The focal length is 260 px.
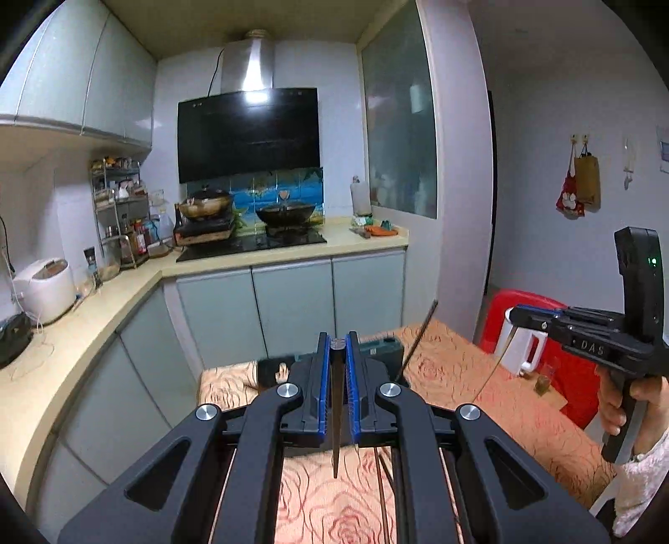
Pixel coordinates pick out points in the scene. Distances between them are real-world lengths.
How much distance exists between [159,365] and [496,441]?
1132 millimetres

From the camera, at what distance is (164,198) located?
1.33m

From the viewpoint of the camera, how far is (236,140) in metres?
1.25

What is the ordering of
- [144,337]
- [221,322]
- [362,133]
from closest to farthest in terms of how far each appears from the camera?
[144,337] → [221,322] → [362,133]

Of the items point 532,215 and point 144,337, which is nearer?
point 144,337

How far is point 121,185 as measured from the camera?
96.5 centimetres

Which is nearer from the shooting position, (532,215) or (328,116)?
(328,116)

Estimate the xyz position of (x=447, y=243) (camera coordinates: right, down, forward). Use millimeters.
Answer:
(468, -141, 983)

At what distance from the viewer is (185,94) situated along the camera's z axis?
1.12 m

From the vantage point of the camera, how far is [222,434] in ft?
0.19

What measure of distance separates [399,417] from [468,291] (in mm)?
1206

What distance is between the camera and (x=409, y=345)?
61.9 cm

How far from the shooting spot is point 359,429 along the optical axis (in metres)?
0.06

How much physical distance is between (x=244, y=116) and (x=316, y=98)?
0.44 meters

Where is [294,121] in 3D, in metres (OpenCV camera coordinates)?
(-0.226, -0.905, 1.295)

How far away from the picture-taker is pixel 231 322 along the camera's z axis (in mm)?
1151

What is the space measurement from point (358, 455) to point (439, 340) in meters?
0.38

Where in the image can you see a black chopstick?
(337, 419)
